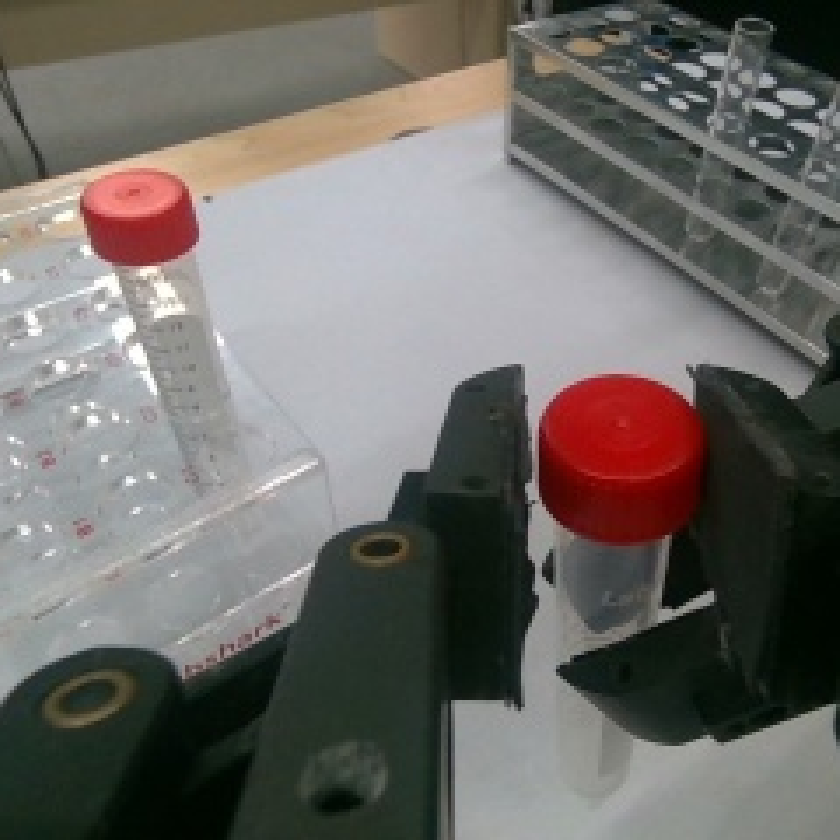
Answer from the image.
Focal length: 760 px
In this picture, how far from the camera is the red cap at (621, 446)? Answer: 0.095 m
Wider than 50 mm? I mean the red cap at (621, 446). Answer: no
